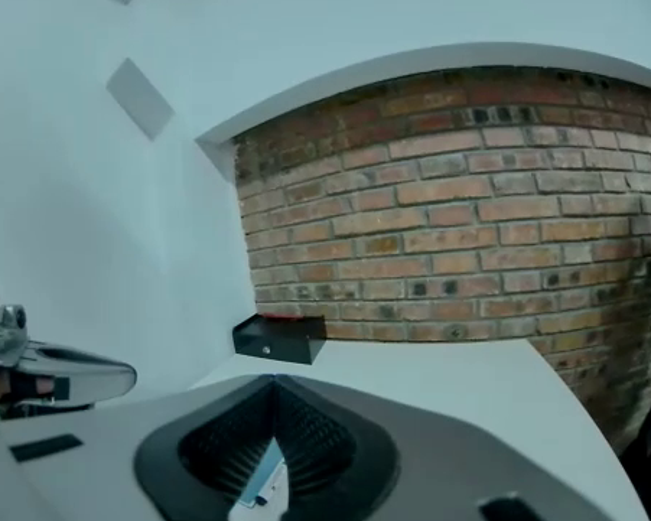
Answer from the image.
What's the range from the camera to point 127,98 in cm? No need to be exact.
Answer: 39
Check whether the distance from the camera to point 236,256 exceeds 120 centimetres. Return a boolean.
Answer: false
Point 357,156 — depth in cm? No need to be exact.
Answer: 56
Give me the depth of point 339,306. I need it in cm. No need to be exact.
Answer: 62
